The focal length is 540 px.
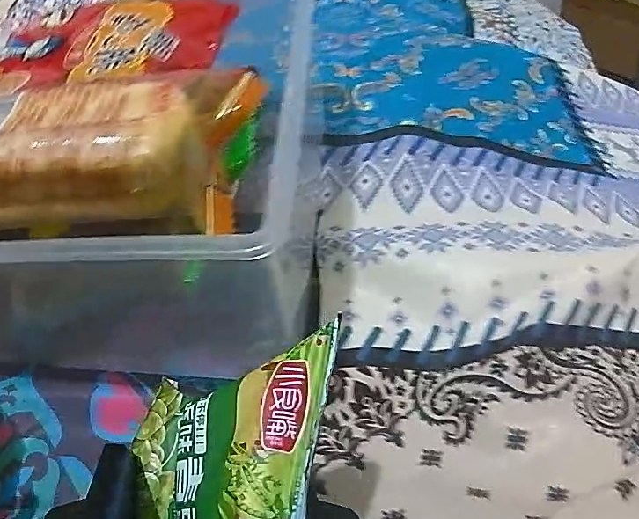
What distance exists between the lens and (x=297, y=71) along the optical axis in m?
0.154

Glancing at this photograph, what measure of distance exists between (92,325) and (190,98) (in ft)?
0.237

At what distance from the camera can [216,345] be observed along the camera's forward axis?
0.503 feet

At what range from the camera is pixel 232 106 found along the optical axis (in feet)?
0.476

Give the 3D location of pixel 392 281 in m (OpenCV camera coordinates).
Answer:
(0.026, 0.007, 0.192)

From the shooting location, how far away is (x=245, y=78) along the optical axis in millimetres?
148

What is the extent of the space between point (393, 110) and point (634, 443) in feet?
0.583

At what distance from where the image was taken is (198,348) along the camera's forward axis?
0.156 m

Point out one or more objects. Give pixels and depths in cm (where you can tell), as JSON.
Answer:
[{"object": "crinkly green foil packet", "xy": [238, 497], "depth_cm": 8.7}, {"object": "clear plastic tub", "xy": [72, 304]}, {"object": "patterned quilt", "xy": [519, 292], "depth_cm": 17.6}]

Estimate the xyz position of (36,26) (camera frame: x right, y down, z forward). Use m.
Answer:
(-0.118, -0.109, 0.204)

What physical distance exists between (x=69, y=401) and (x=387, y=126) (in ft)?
0.587

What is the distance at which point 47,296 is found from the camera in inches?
5.41

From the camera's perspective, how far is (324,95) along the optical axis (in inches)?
10.26

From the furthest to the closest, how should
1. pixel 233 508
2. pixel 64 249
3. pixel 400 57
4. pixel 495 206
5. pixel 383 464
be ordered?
pixel 400 57 > pixel 495 206 > pixel 383 464 > pixel 64 249 > pixel 233 508

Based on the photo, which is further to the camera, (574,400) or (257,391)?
(574,400)

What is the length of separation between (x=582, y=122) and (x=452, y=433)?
20.5 cm

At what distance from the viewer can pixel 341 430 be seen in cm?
16.1

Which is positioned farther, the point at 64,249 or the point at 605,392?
the point at 605,392
